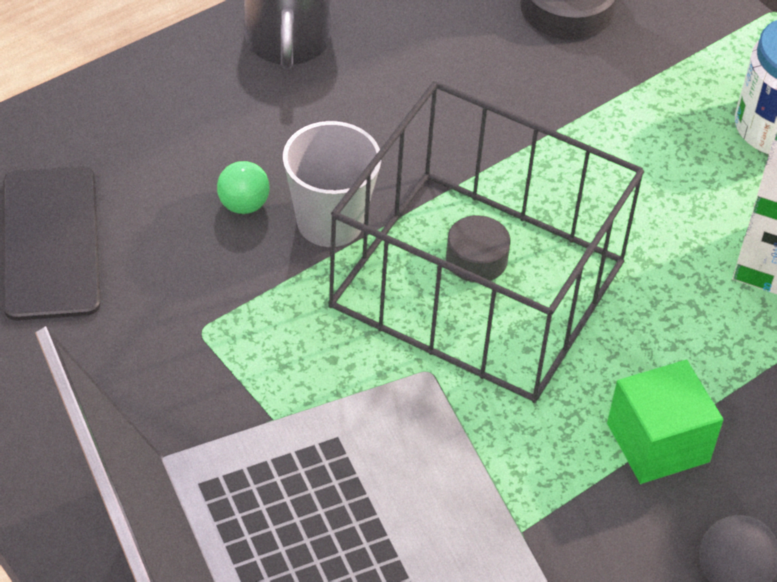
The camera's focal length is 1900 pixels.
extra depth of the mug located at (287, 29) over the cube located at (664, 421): 23 cm
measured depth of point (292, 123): 163 cm
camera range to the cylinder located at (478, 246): 152 cm
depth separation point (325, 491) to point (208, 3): 163 cm
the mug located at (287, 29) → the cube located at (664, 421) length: 49 cm
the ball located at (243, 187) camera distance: 154 cm
